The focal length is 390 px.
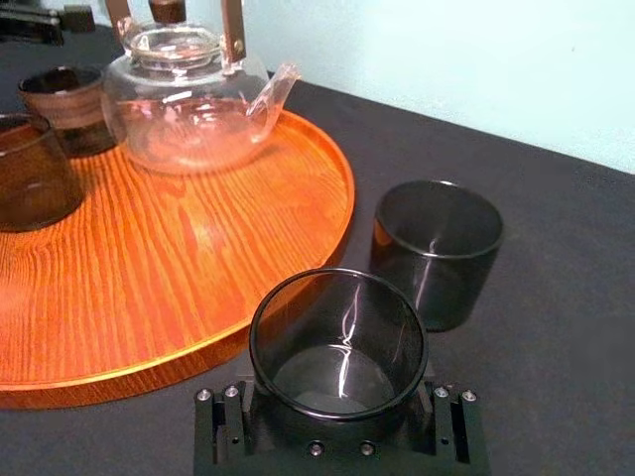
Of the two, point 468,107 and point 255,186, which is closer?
point 255,186

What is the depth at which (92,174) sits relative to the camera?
33.7 centimetres

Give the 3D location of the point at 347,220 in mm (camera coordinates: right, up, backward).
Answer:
(19, 16, -270)

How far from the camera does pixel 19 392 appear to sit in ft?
0.567

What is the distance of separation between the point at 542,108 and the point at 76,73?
1.460ft

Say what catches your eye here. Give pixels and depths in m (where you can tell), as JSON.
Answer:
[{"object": "dark smoked glass", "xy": [337, 342]}, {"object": "round orange-brown tray", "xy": [150, 287], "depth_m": 0.240}]

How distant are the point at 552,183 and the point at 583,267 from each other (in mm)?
104

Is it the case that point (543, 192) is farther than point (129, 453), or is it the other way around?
point (543, 192)

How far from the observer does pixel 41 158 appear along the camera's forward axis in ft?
0.865

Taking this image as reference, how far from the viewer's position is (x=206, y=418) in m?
0.142

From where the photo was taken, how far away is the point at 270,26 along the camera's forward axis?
51.3cm

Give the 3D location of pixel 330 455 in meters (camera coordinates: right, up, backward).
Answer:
(0.003, -0.065, -0.120)

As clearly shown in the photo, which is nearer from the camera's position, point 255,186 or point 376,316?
point 376,316

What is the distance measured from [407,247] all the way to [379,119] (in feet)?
0.906

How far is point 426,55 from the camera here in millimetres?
414

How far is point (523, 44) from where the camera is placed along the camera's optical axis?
1.172 ft

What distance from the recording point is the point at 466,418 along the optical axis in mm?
142

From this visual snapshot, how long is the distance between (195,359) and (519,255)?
0.218m
